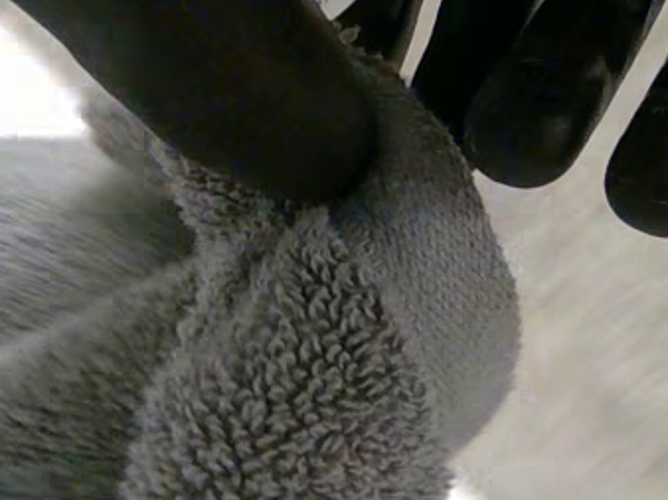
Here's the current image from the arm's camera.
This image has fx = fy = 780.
Estimate the distance from the camera to the point at x=558, y=287. -> 68.5cm.
The point at x=568, y=236 — depth? -> 68.0cm.
Find the depth of the point at x=522, y=441. -> 70.6cm.
Distance of the point at x=663, y=404 from the lens? -> 64.5cm.
How far does the point at x=524, y=192 lie from the point of view of this shot? -> 69.8cm.
